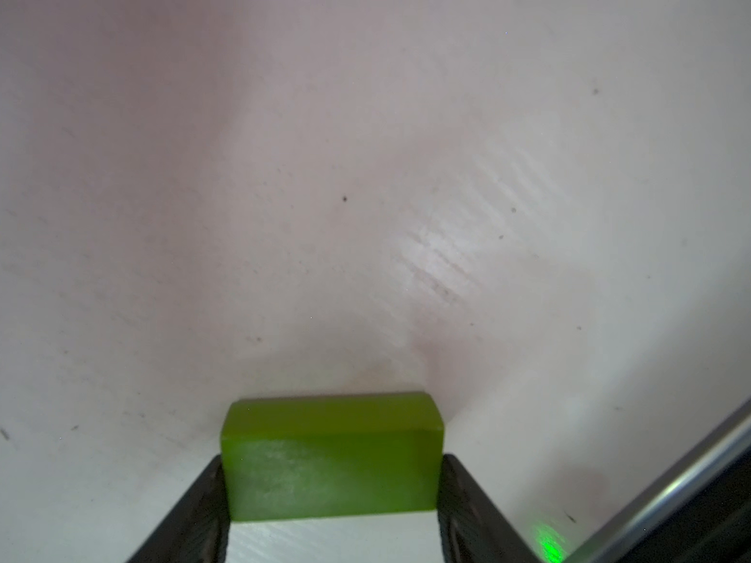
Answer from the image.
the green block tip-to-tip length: 6 cm
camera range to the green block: 9 cm
